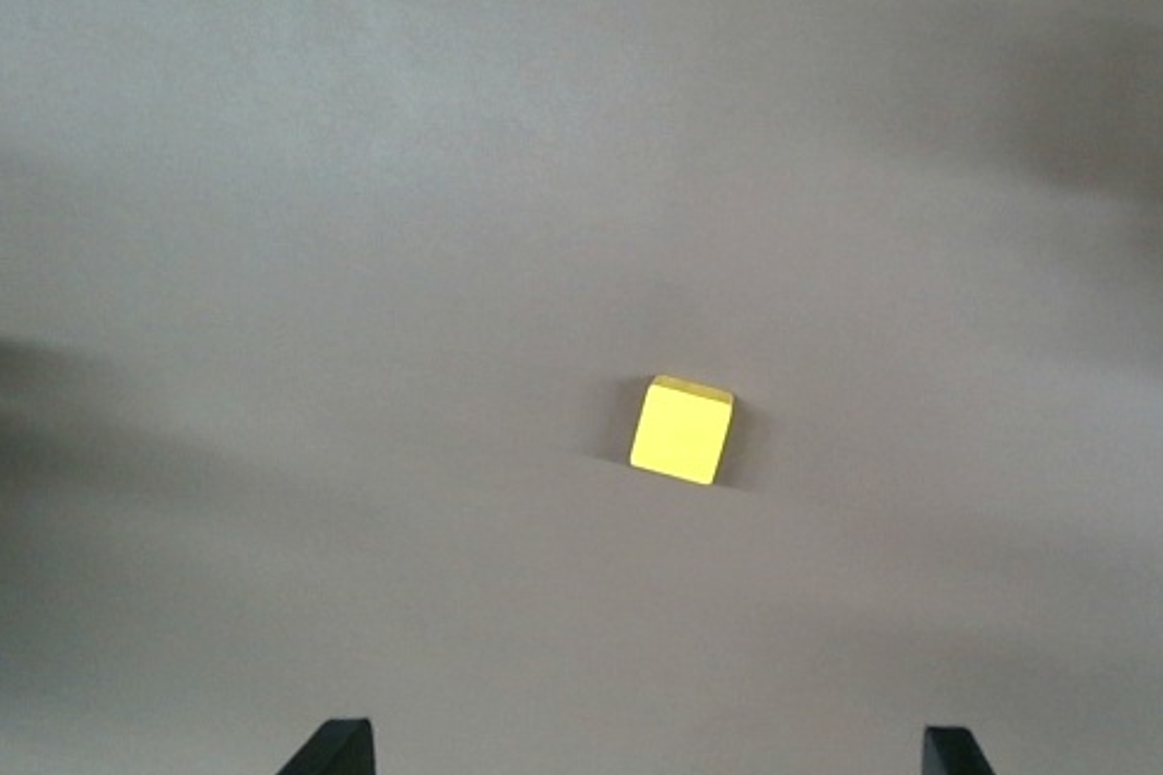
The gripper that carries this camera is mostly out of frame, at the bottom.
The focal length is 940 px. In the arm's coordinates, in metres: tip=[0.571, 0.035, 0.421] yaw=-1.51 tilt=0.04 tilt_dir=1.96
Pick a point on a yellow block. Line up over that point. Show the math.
Yellow block: pixel (682, 429)
Where the gripper would land: (720, 429)
Gap right in the image ~ -0.022 m
Gap up in the image ~ 0.000 m
Image right, in the arm's axes = (cos(yaw), sin(yaw)) = (cos(-1.51), sin(-1.51)) = (0.061, -0.998)
Image up, in the arm's axes = (-sin(yaw), cos(yaw)) = (0.998, 0.061)
Move = gap right * image right + gap up * image up = -0.022 * (0.061, -0.998) + 0.000 * (0.998, 0.061) = (-0.001, 0.022) m
Goal = tip + move = (0.571, 0.035) + (-0.001, 0.022) = (0.570, 0.057) m
Length of the move = sqrt((-0.001)**2 + 0.022**2) = 0.022 m
Already lined up (within 0.02 m)? 0.022 >= 0.02, so no
